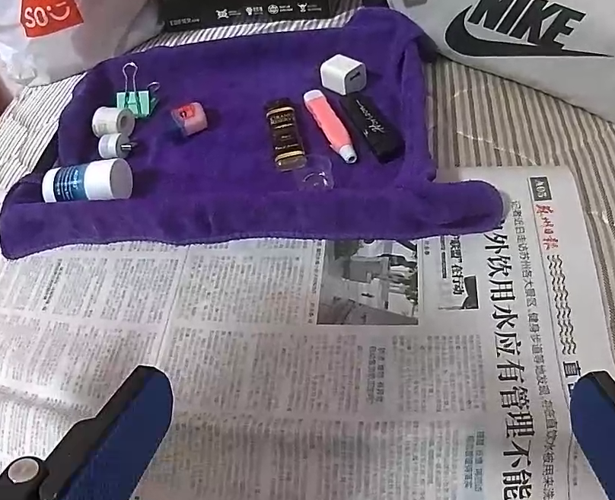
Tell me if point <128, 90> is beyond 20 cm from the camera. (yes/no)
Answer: Yes
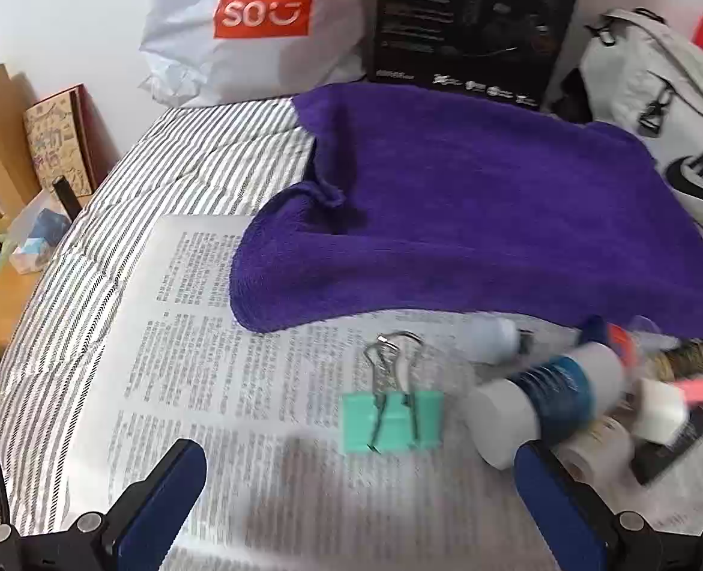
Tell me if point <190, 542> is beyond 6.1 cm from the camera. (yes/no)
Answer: Yes
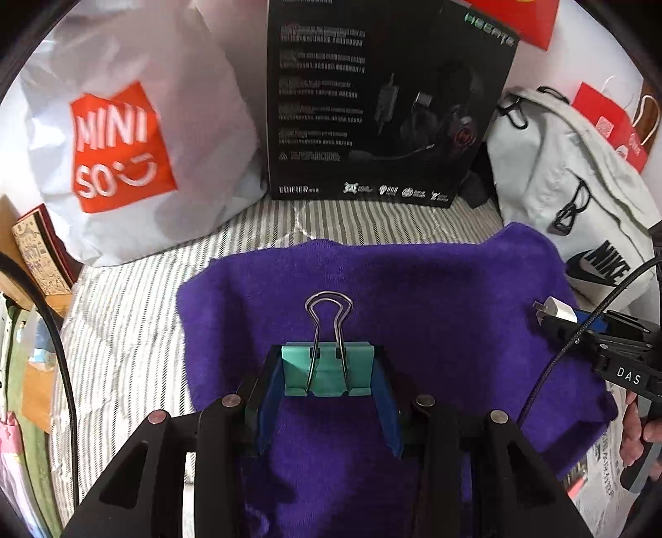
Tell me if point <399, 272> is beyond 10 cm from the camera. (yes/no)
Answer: Yes
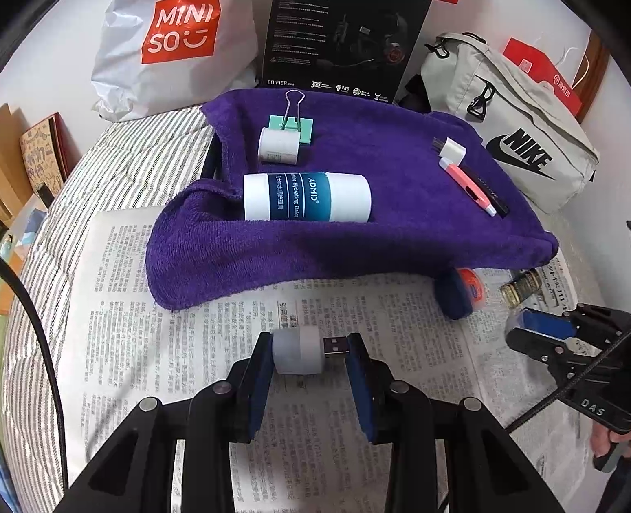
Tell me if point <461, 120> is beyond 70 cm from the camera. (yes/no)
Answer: No
